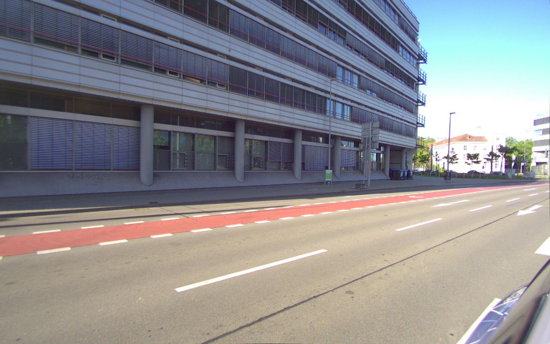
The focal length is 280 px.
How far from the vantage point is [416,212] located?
10079mm

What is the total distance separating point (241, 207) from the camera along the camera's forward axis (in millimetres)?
11495

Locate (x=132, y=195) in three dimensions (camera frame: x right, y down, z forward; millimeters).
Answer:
(-6418, 1197, 13112)

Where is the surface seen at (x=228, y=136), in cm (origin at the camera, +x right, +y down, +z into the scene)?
(-286, -204, 1886)

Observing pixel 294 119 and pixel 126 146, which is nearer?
pixel 126 146

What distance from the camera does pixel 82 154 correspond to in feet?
42.1

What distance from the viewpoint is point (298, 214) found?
9.62 m

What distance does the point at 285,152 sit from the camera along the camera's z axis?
22.3 metres

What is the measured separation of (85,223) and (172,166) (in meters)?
8.44

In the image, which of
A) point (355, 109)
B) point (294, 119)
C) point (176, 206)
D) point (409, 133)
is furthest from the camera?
point (409, 133)

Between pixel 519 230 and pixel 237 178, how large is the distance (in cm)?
1404

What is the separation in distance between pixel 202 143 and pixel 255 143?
4343 millimetres

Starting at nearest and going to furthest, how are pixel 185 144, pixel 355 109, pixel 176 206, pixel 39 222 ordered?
pixel 39 222 < pixel 176 206 < pixel 185 144 < pixel 355 109

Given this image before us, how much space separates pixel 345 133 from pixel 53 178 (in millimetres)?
22086

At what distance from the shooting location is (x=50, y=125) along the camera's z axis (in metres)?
12.0

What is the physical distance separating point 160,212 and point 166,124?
7086 mm

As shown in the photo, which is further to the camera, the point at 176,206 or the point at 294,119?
the point at 294,119

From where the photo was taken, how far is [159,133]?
51.2 feet

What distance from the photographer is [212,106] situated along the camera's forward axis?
1617 cm

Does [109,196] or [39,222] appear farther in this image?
[109,196]

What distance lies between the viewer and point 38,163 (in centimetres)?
1179

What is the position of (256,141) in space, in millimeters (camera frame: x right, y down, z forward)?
(-1059, -1919, 20733)

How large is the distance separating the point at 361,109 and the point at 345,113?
345 centimetres
